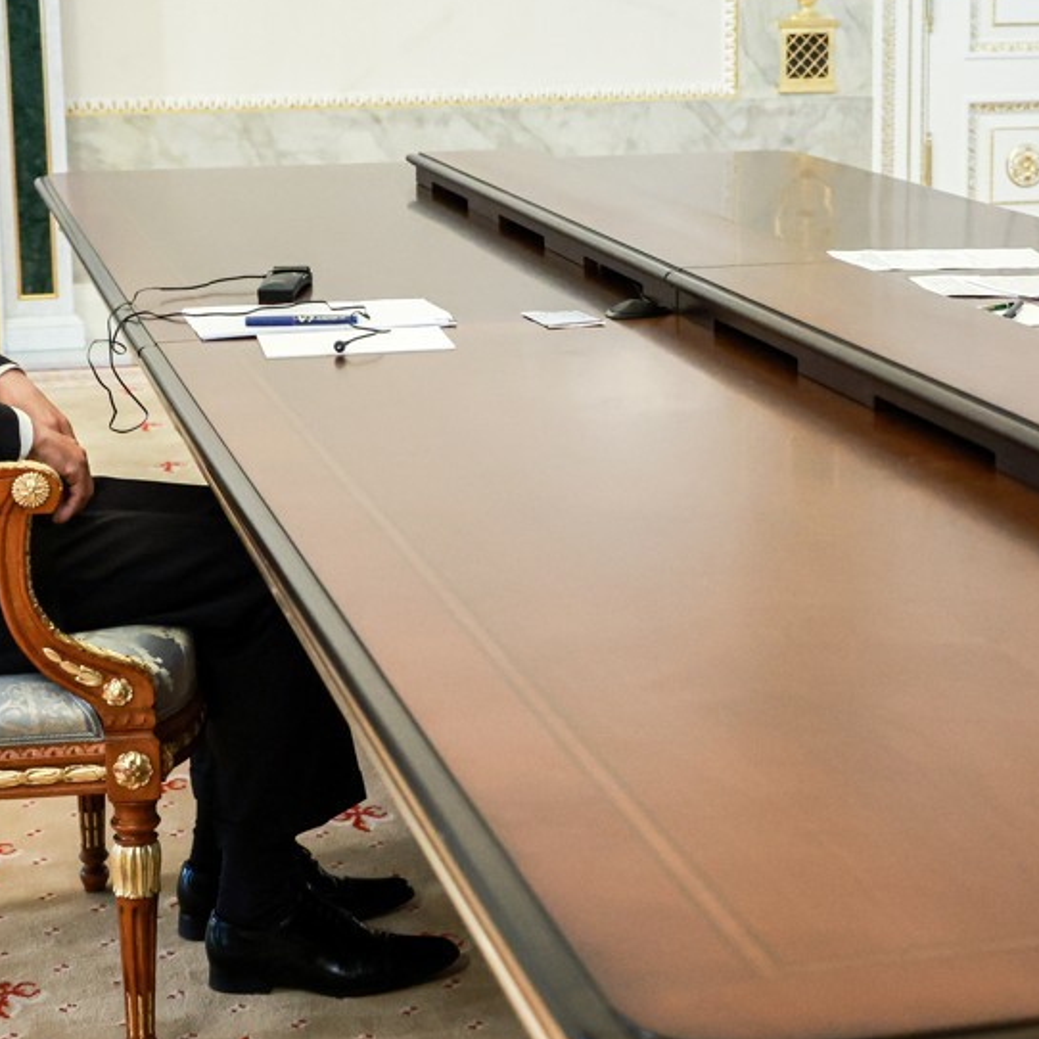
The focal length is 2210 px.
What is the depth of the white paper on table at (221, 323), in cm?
287.5
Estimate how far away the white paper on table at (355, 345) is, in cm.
271.3
